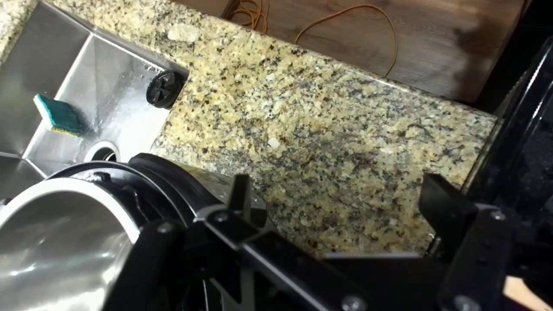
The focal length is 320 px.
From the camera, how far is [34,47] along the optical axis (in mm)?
755

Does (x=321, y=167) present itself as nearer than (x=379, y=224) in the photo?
No

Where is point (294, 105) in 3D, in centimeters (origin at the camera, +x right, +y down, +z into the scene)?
(2.1, -6.6, 41.2)

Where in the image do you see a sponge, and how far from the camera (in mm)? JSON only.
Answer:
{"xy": [60, 115], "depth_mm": 762}

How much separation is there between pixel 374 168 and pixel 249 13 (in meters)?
1.41

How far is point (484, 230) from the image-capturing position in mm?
104

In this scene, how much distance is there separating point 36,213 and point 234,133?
239 mm

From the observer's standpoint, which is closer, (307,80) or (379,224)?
(379,224)

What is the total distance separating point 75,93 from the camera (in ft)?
2.70

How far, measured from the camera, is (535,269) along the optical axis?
113 millimetres

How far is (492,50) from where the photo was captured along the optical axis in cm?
113.7

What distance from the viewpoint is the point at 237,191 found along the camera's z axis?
0.14m

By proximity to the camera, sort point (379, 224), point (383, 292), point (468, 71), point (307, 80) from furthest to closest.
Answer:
1. point (468, 71)
2. point (307, 80)
3. point (379, 224)
4. point (383, 292)

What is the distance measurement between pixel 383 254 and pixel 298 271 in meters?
0.28

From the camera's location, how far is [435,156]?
0.34 meters

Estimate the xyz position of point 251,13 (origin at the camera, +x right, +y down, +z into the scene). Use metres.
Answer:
(-0.133, -0.698, 1.546)

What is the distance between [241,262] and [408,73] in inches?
51.03

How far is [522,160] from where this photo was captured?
0.26 metres
